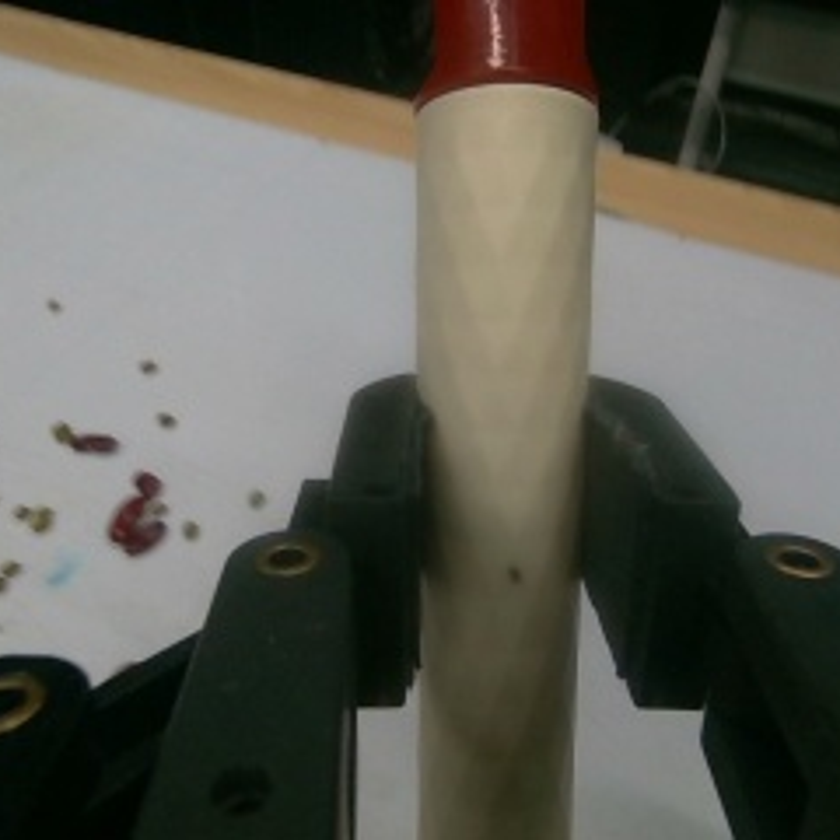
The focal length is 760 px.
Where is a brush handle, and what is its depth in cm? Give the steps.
Position in the image: (502, 351)
Edge pixels: (432, 420), (579, 420)
Span in pixels = 579 − 432 = 147 px
True span ≈ 1.8 cm
Depth = focal length × true span ÷ span in pixels = 760 × 1.8 ÷ 147 = 9.3 cm
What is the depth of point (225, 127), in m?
0.43
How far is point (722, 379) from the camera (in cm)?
29.7
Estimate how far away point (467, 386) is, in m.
0.09
